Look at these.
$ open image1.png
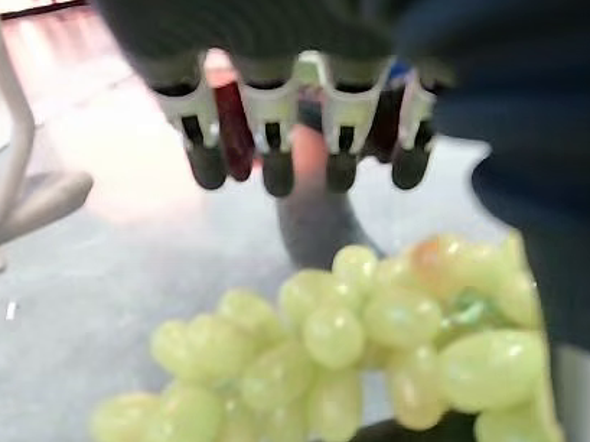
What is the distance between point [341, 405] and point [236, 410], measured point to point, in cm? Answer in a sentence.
I'd say 3.4cm.
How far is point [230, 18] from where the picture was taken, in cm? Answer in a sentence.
It's 8.5cm away.
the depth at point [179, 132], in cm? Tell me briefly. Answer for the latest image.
Approximately 13.9cm.
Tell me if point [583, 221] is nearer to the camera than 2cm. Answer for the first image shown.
no
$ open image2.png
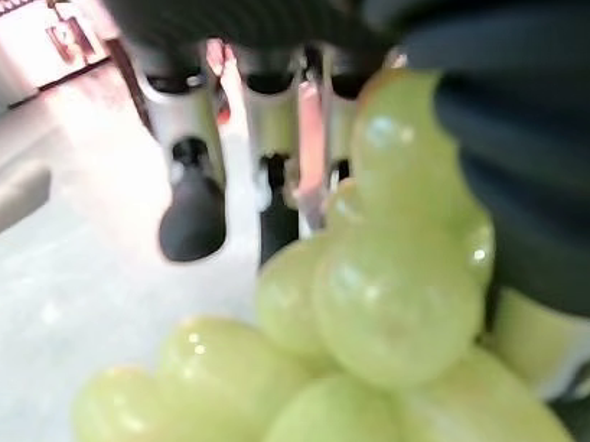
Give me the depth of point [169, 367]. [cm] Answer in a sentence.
The depth is 8.6cm.
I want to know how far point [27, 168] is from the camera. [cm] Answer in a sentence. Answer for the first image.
The depth is 30.5cm.
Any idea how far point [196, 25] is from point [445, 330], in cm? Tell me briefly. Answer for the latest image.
Estimated: 6.3cm.
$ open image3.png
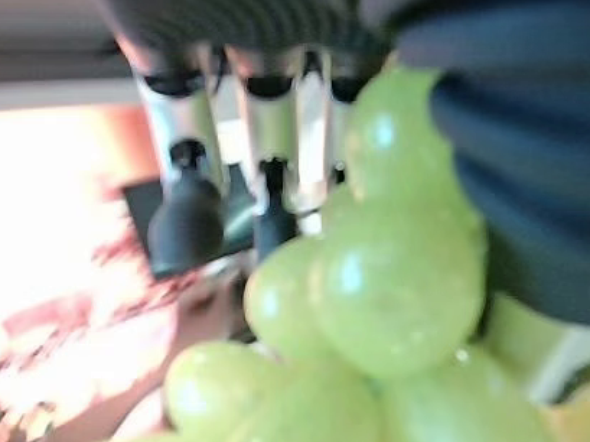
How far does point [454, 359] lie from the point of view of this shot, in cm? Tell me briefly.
Estimated at 6.4cm.
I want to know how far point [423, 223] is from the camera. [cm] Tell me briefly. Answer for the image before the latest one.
Looks like 6.9cm.
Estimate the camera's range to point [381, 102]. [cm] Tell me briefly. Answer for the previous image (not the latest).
Approximately 7.7cm.
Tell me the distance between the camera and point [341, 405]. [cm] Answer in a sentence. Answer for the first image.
Its depth is about 13.9cm.
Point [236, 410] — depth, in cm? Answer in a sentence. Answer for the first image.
I'd estimate 14.0cm.
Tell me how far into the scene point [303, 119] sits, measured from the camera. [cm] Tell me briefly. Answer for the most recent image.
Roughly 13.3cm from the viewpoint.
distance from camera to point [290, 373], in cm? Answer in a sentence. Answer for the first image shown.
It's about 13.8cm away.
